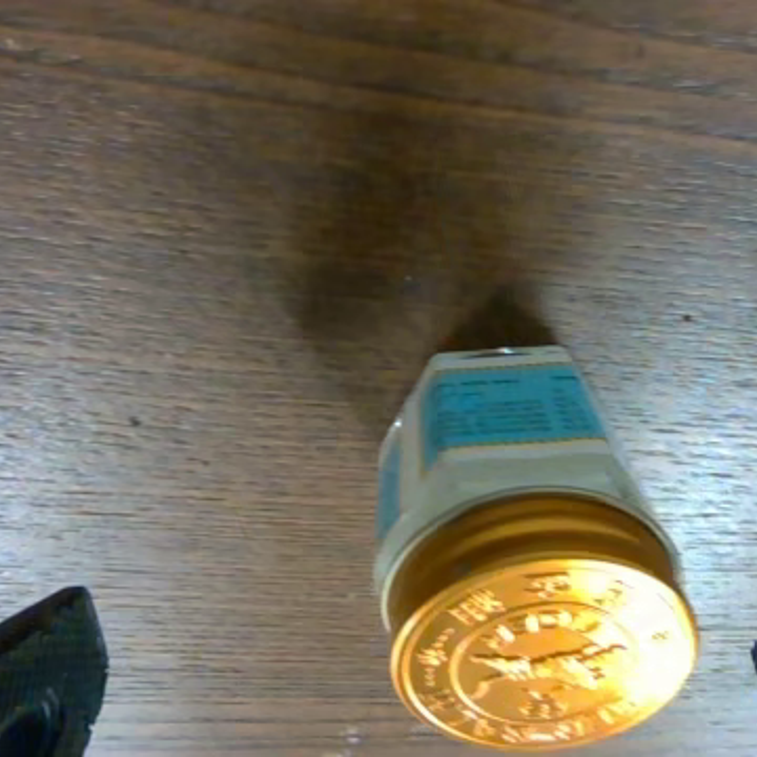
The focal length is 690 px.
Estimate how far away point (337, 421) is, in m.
0.128
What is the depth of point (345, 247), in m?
0.112
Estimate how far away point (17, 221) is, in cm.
10.8
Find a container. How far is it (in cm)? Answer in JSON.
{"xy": [537, 619], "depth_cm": 8.1}
